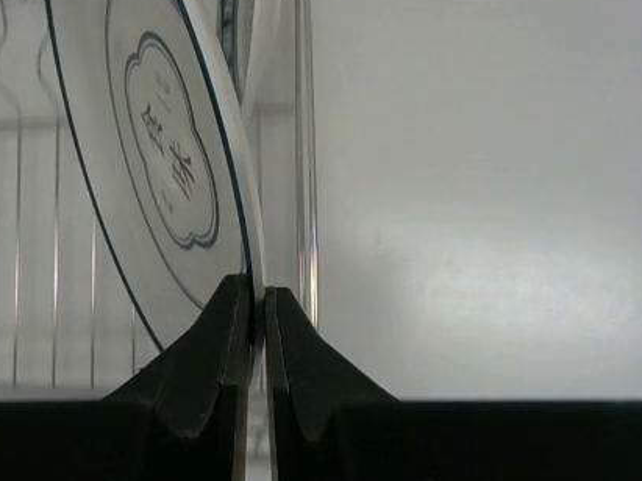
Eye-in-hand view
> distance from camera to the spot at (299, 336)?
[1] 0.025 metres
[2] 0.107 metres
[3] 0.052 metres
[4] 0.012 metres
2
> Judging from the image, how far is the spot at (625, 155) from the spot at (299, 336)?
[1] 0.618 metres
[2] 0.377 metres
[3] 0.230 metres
2
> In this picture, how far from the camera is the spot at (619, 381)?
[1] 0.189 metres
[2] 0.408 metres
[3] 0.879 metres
2
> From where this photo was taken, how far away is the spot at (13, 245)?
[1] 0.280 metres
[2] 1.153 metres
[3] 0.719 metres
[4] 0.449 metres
4
